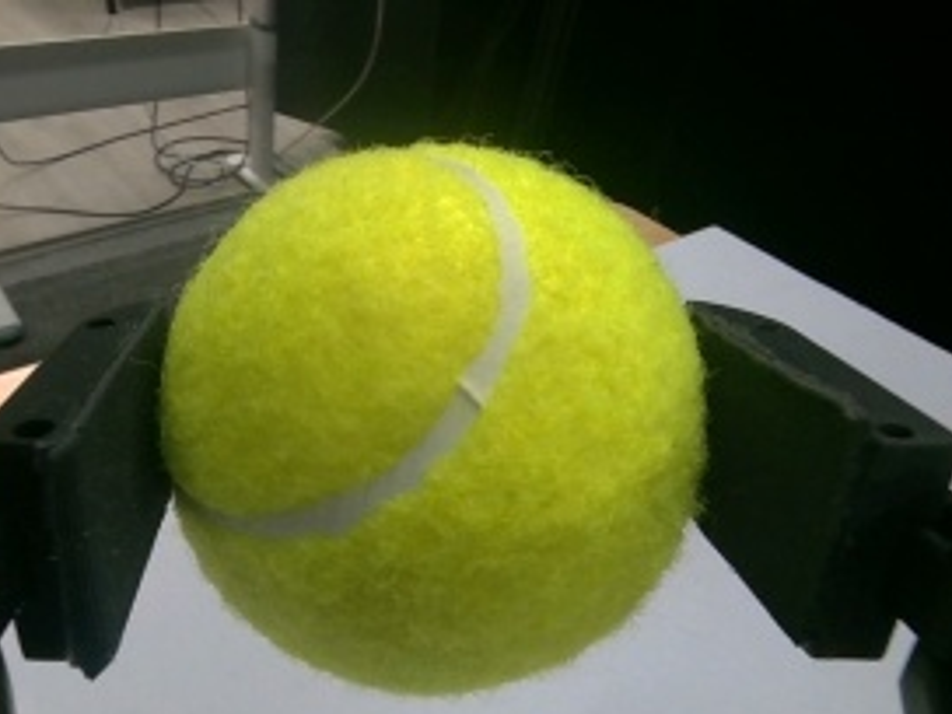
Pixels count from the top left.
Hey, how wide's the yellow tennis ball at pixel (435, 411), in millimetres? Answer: 68
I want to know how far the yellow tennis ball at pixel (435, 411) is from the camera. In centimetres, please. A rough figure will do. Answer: 8
